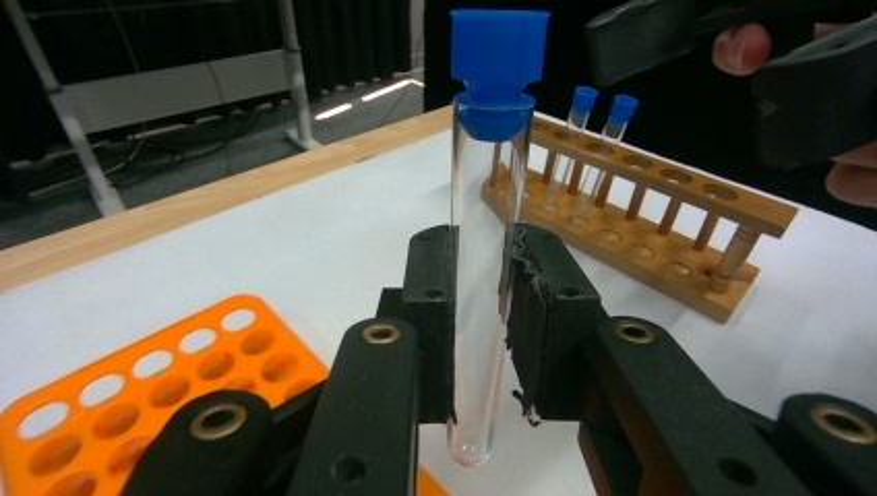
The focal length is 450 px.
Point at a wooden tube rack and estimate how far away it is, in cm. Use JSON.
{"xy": [704, 275], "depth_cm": 34.5}
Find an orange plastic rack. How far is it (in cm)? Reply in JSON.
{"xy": [81, 428], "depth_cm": 19.5}
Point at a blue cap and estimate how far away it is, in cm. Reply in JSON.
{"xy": [497, 42], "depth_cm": 6.0}
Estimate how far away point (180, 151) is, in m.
1.84
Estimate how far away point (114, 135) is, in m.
1.82
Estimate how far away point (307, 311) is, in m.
0.32
